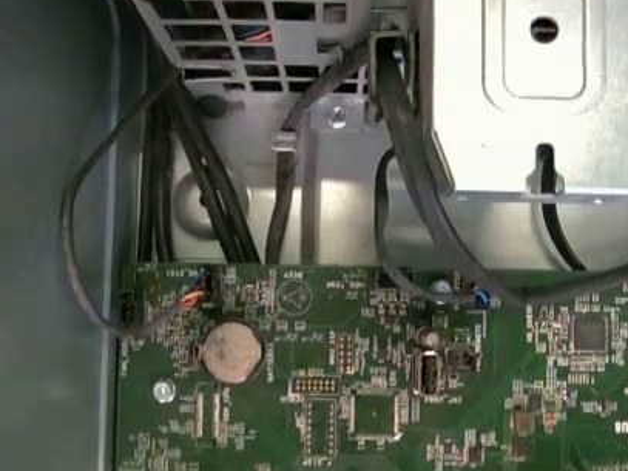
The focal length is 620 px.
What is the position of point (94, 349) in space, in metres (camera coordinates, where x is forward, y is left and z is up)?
(0.196, 0.070, -0.037)

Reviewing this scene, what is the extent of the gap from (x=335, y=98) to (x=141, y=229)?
0.085 meters

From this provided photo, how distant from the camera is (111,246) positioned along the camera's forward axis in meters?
0.208

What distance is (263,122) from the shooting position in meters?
0.237

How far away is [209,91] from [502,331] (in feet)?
0.440

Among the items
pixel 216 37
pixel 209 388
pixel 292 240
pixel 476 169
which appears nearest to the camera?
pixel 476 169

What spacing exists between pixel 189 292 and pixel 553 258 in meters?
0.131

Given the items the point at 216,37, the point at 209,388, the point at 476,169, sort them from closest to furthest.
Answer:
1. the point at 476,169
2. the point at 216,37
3. the point at 209,388

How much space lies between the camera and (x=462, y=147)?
0.133 m

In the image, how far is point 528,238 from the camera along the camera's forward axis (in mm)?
225

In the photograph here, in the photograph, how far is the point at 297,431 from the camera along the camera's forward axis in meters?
0.204

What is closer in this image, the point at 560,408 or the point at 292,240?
the point at 560,408

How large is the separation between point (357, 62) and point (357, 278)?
7.0 cm

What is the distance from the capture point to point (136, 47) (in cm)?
22.4

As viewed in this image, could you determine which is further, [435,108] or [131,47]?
[131,47]

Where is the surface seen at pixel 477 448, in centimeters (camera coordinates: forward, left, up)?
(20.1, -5.6, -7.3)

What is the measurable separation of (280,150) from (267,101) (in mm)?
20

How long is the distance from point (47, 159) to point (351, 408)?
0.397 feet

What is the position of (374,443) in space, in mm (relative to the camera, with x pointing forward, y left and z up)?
(203, -20, -71)

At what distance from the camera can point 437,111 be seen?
0.440 feet

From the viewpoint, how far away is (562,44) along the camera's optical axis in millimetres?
135

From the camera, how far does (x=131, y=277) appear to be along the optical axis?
0.697 feet

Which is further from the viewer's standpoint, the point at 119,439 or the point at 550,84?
the point at 119,439
